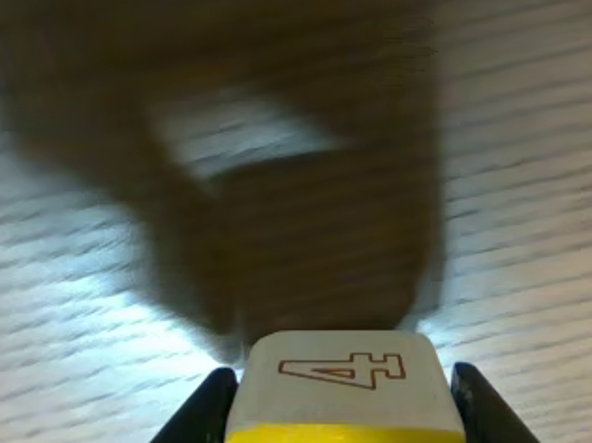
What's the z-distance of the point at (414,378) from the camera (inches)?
3 inches

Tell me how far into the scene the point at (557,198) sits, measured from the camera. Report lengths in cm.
10 centimetres

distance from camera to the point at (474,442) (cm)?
8 centimetres

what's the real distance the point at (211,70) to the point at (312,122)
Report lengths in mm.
16 millimetres

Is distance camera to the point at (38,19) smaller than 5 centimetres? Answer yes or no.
no

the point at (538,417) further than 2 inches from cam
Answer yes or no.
yes

